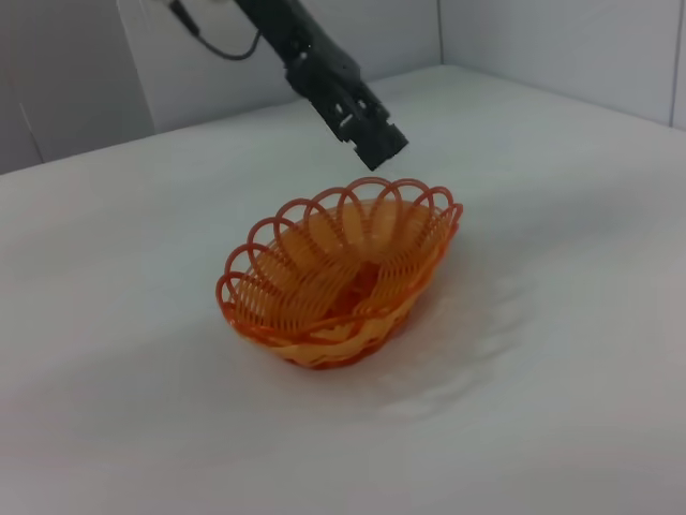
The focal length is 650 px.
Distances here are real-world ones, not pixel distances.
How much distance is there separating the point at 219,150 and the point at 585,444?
53.0cm

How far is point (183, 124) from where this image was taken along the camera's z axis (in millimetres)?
811

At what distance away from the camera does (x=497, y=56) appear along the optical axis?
30.44 inches

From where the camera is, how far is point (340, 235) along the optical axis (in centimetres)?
40.8

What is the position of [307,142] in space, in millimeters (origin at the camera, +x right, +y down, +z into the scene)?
(-45, -123, 684)

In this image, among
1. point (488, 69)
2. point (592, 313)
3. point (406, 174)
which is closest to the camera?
point (592, 313)

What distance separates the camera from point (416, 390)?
1.035 feet

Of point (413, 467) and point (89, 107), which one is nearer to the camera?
point (413, 467)

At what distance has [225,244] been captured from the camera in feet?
1.62

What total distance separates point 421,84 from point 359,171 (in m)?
0.29

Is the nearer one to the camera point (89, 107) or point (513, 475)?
point (513, 475)

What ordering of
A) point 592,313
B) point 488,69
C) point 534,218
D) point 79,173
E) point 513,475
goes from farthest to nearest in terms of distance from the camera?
point 488,69 → point 79,173 → point 534,218 → point 592,313 → point 513,475

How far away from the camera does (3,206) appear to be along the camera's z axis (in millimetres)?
643

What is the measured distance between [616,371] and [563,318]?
0.05 meters

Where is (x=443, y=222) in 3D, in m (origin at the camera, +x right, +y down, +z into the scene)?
(0.057, -0.022, 0.395)

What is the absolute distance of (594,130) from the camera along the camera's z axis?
1.926 feet

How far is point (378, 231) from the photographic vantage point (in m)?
0.41

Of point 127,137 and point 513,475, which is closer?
point 513,475

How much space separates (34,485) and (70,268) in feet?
0.76

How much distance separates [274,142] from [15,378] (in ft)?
1.29

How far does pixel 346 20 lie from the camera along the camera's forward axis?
0.83 meters

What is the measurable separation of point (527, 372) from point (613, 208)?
188 mm

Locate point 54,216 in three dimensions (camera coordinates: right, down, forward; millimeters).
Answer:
(-270, -39, 599)
